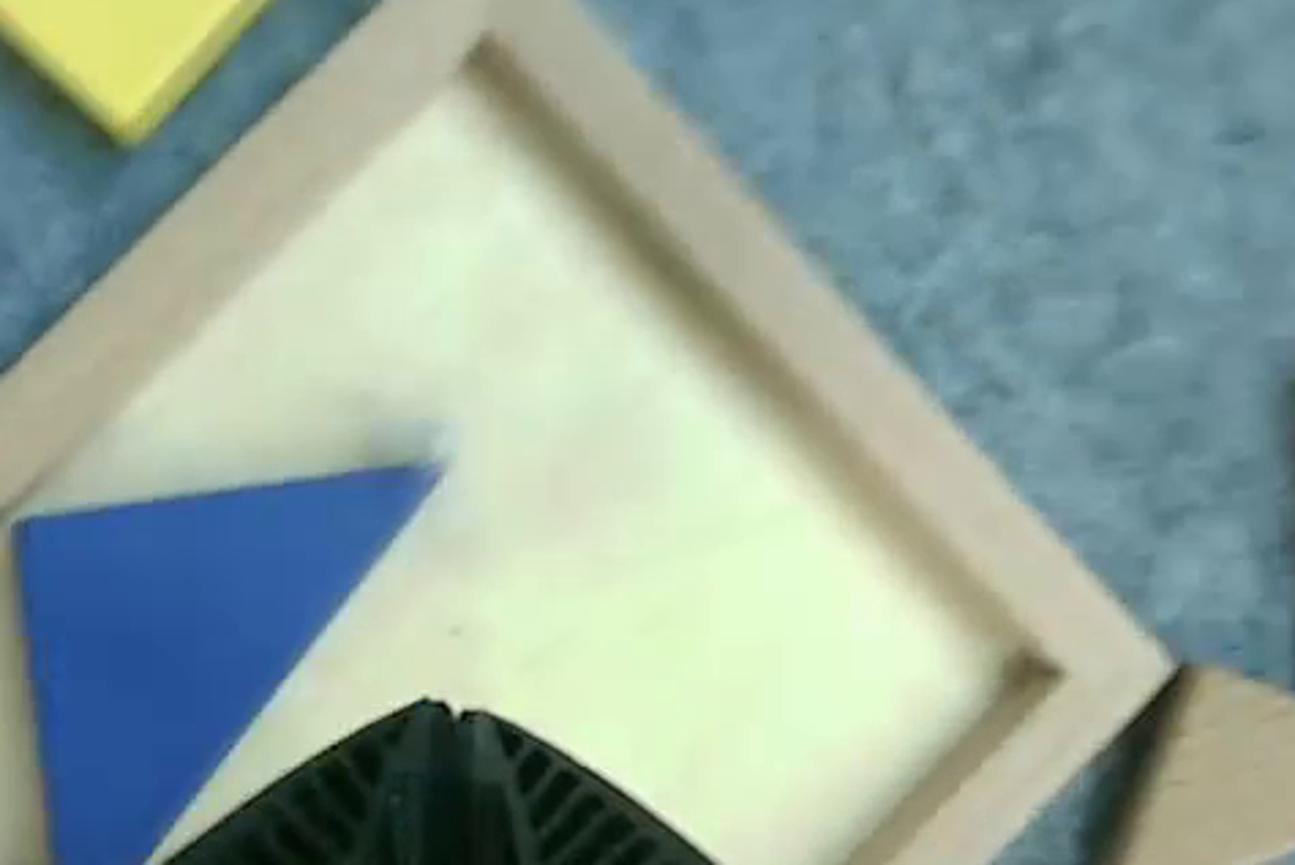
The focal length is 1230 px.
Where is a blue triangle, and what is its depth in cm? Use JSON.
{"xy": [189, 628], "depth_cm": 14.0}
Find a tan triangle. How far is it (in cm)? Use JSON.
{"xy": [1239, 781], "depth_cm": 15.4}
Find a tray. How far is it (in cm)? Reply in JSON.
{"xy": [775, 260], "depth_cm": 14.4}
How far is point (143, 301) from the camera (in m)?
0.138
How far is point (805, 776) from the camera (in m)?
0.150
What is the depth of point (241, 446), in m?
0.145
